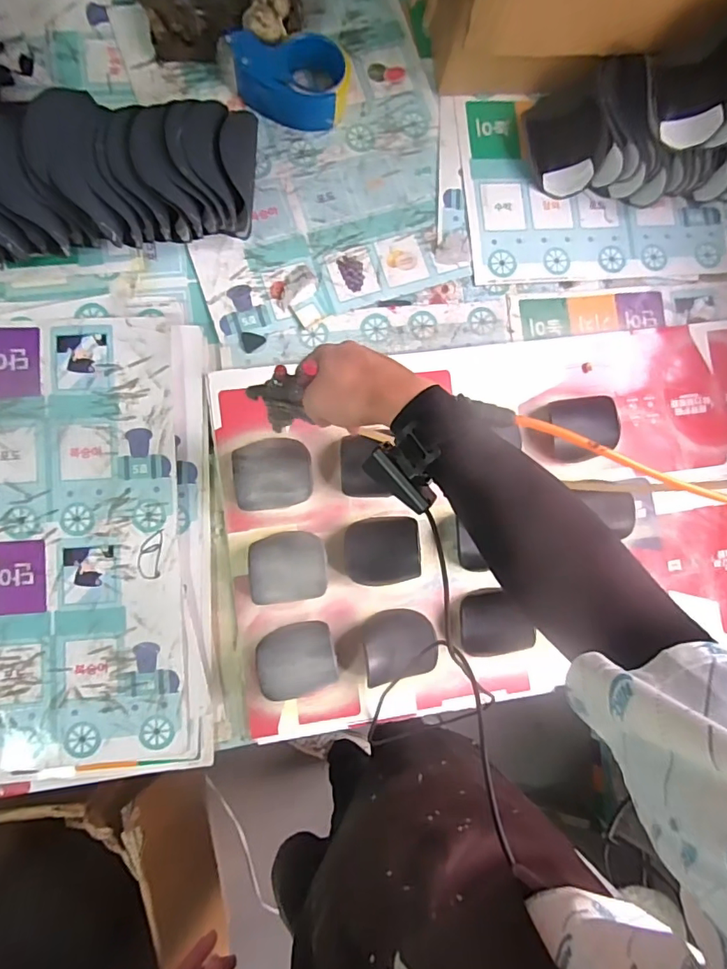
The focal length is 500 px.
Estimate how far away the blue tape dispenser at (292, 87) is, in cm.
64.9
